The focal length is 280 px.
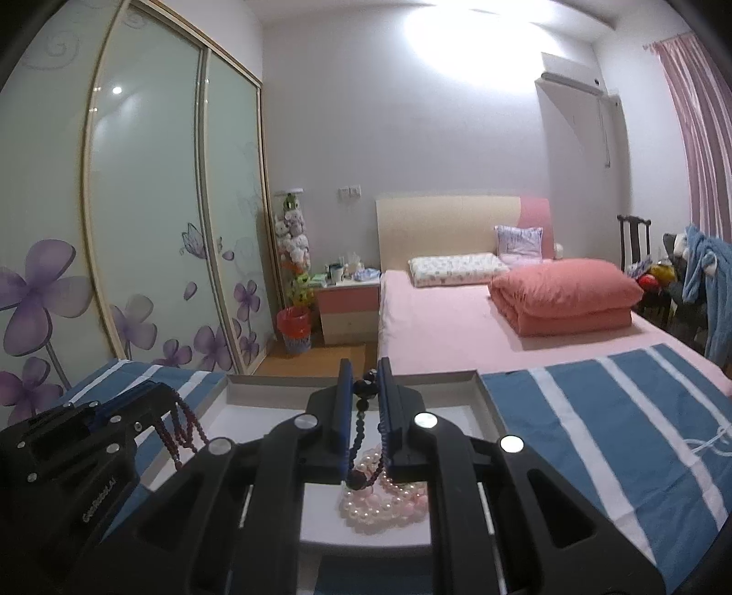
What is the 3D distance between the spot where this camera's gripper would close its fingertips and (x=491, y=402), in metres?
0.19

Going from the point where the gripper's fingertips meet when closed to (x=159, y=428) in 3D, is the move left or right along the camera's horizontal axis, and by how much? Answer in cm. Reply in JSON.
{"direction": "left", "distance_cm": 12.5}

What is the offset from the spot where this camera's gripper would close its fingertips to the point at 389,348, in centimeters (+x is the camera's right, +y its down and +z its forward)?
(9.4, 15.8, 95.1)

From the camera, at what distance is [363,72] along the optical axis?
69.46 inches

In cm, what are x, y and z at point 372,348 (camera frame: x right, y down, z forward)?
(5.0, 35.2, 197.6)

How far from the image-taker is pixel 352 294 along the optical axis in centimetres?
194.4

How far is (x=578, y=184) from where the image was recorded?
6.041 ft

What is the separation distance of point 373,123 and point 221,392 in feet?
7.19

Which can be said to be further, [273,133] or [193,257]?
[273,133]

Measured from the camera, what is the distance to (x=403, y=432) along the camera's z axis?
74 millimetres

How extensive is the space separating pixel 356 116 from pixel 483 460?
2356 millimetres

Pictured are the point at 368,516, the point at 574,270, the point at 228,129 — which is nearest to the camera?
the point at 368,516

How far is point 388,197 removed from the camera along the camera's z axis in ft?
6.77

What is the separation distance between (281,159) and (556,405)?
235.5 centimetres

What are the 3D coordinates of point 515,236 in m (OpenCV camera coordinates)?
(1.142, -0.466, 1.880)

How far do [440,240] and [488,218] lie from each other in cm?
43.8

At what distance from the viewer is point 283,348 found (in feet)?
6.85

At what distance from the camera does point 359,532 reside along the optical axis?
15.9 centimetres

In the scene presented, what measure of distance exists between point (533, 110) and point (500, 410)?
2626mm

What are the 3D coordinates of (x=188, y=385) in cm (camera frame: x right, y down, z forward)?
(-28.2, 13.8, 37.0)

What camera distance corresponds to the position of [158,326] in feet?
3.23

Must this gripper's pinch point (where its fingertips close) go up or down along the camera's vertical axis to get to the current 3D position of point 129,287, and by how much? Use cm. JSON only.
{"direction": "up", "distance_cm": 8.1}

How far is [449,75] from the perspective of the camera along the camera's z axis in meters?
1.71

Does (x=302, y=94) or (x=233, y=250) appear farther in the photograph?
(x=302, y=94)

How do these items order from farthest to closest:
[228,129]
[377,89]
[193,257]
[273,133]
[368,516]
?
[273,133] → [377,89] → [228,129] → [193,257] → [368,516]

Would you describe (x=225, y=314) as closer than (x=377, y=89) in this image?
Yes

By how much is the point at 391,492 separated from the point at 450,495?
181mm
